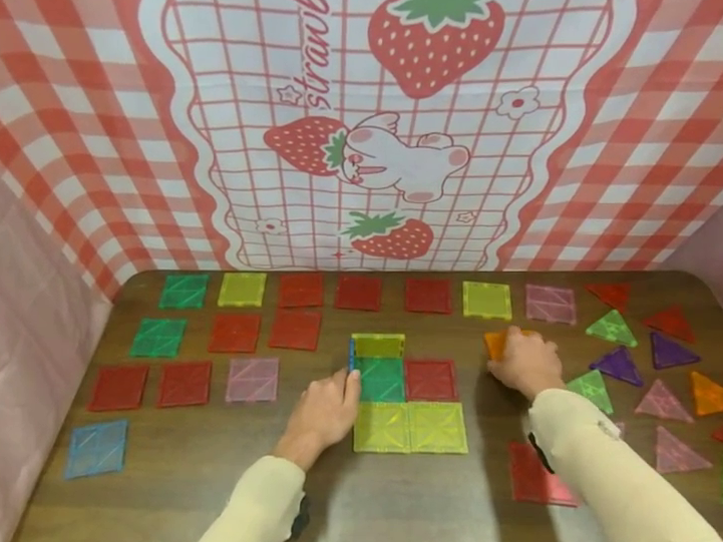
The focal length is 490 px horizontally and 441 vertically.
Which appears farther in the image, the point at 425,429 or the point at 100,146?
the point at 425,429

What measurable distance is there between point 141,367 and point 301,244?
322mm

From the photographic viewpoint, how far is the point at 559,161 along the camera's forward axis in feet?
2.05

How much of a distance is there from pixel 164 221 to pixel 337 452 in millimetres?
453

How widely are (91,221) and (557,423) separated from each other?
68.9 centimetres

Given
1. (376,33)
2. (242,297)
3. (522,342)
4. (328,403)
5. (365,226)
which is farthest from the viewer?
(242,297)

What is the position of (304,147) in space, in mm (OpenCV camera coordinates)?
(-71, -170, 589)

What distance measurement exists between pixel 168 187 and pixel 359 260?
1.099ft

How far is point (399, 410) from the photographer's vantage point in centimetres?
69.3

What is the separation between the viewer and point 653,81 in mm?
531

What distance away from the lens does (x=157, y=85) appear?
1.639ft

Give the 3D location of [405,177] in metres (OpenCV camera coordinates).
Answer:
(0.056, -0.135, 0.630)

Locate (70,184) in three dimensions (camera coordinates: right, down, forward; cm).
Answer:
(-40.3, -13.3, 64.4)

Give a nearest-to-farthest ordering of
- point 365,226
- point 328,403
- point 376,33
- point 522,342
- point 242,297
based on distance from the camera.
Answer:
point 376,33 < point 328,403 < point 522,342 < point 365,226 < point 242,297

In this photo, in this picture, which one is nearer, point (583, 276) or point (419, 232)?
point (419, 232)

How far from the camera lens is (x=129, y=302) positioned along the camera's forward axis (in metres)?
0.81

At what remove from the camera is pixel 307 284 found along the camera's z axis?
0.84 m

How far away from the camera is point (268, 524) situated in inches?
18.19

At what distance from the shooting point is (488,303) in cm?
81.3

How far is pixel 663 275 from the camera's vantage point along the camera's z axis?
2.776 feet

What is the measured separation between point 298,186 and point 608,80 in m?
0.38

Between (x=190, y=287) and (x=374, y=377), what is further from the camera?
(x=190, y=287)

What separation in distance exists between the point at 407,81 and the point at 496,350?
1.520 ft
